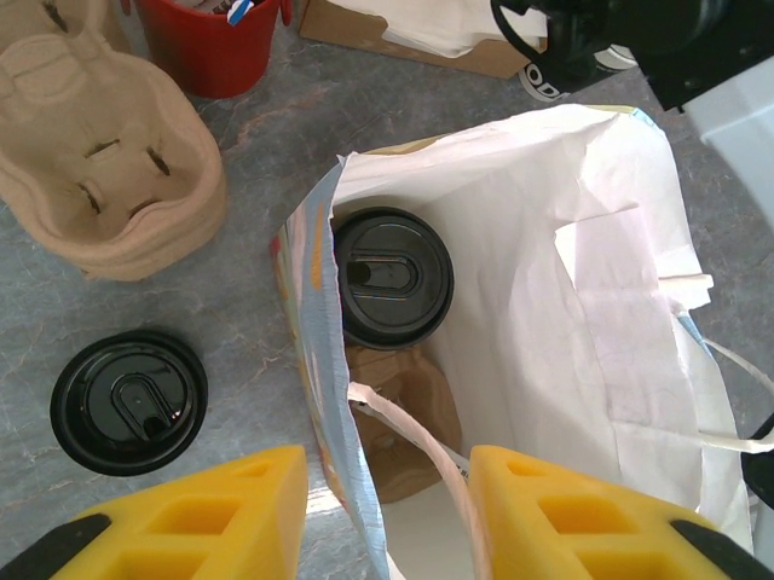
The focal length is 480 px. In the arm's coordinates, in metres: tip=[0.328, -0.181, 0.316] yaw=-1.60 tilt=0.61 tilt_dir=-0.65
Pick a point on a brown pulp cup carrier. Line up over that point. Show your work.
Brown pulp cup carrier: at (102, 157)
Spot straight below the gripper: (249, 348)
Error right in the image ≈ -0.092 m
Error up in the image ≈ 0.124 m
Image right, in the arm's axes = (cos(yaw), sin(yaw)) = (cos(-1.60), sin(-1.60)) = (-0.029, -1.000)
Image up, in the arm's axes = (-sin(yaw), cos(yaw)) = (1.000, -0.029)
Move = error right · image right + error up · image up = -0.092 · (-0.029, -1.000) + 0.124 · (1.000, -0.029) = (0.127, 0.088) m
New position = tip + move = (0.328, -0.181) + (0.127, 0.088) = (0.455, -0.093) m
Length of the move = √(0.127² + 0.088²) = 0.155 m
Lined up before the move (within 0.02 m)? 0.155 ≥ 0.02, so no
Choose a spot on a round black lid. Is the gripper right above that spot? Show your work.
Round black lid: at (388, 278)
Spot straight below the gripper: (249, 348)
Error right in the image ≈ 0.070 m
Error up in the image ≈ 0.048 m
Image right, in the arm's axes = (cos(yaw), sin(yaw)) = (cos(-1.60), sin(-1.60)) = (-0.029, -1.000)
Image up, in the arm's axes = (-sin(yaw), cos(yaw)) = (1.000, -0.029)
Move = error right · image right + error up · image up = 0.070 · (-0.029, -1.000) + 0.048 · (1.000, -0.029) = (0.046, -0.071) m
New position = tip + move = (0.328, -0.181) + (0.046, -0.071) = (0.374, -0.252) m
Length of the move = √(0.046² + (-0.071)²) = 0.085 m
Lined up (within 0.02 m)? 0.085 ≥ 0.02, so no
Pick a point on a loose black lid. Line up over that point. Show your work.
Loose black lid: at (128, 400)
Spot straight below the gripper: (249, 348)
Error right in the image ≈ -0.082 m
Error up in the image ≈ -0.027 m
Image right, in the arm's axes = (cos(yaw), sin(yaw)) = (cos(-1.60), sin(-1.60)) = (-0.029, -1.000)
Image up, in the arm's axes = (-sin(yaw), cos(yaw)) = (1.000, -0.029)
Move = error right · image right + error up · image up = -0.082 · (-0.029, -1.000) + (-0.027) · (1.000, -0.029) = (-0.025, 0.083) m
New position = tip + move = (0.328, -0.181) + (-0.025, 0.083) = (0.303, -0.098) m
Length of the move = √((-0.025)² + 0.083²) = 0.087 m
Lined up before the move (within 0.02 m)? 0.087 ≥ 0.02, so no
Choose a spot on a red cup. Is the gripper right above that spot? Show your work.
Red cup: at (213, 41)
Spot straight below the gripper: (249, 348)
Error right in the image ≈ -0.028 m
Error up in the image ≈ 0.197 m
Image right, in the arm's axes = (cos(yaw), sin(yaw)) = (cos(-1.60), sin(-1.60)) = (-0.029, -1.000)
Image up, in the arm's axes = (-sin(yaw), cos(yaw)) = (1.000, -0.029)
Move = error right · image right + error up · image up = -0.028 · (-0.029, -1.000) + 0.197 · (1.000, -0.029) = (0.198, 0.022) m
New position = tip + move = (0.328, -0.181) + (0.198, 0.022) = (0.526, -0.159) m
Length of the move = √(0.198² + 0.022²) = 0.199 m
Lined up (within 0.02 m)? 0.199 ≥ 0.02, so no
